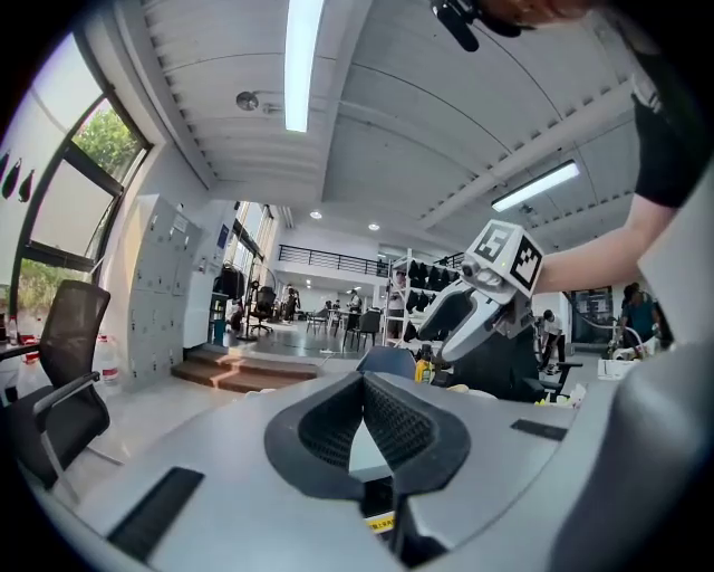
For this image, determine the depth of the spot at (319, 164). It's 1.72 m away.
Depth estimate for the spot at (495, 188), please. Close to 1.77 m.
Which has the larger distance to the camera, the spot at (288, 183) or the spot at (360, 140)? Looks like the spot at (288, 183).
